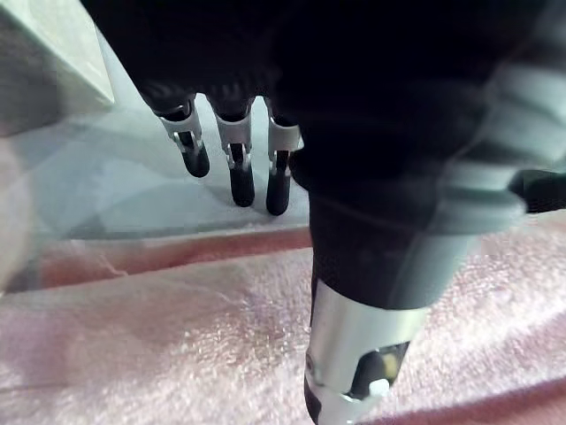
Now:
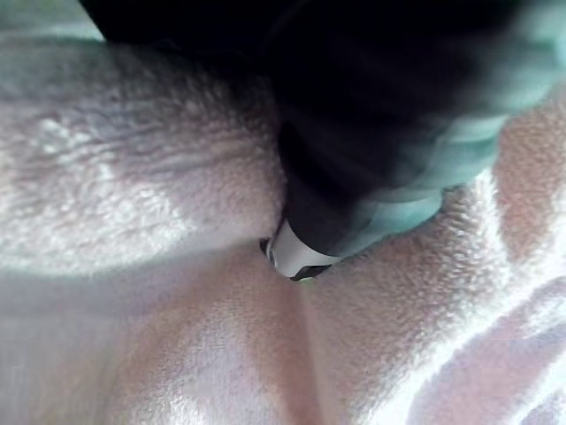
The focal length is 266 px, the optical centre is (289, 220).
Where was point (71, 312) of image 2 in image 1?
out of view
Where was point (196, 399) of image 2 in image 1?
out of view
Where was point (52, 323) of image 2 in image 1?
out of view
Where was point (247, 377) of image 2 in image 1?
out of view
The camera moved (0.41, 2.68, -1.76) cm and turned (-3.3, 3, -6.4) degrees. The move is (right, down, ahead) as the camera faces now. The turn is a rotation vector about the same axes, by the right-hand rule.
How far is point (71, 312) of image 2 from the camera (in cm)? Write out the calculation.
Same point in image 1: out of view, so can't triangulate
Estimated depth ~ 9.8 cm
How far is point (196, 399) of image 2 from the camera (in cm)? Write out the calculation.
Same point in image 1: out of view, so can't triangulate
Estimated depth ~ 11.4 cm
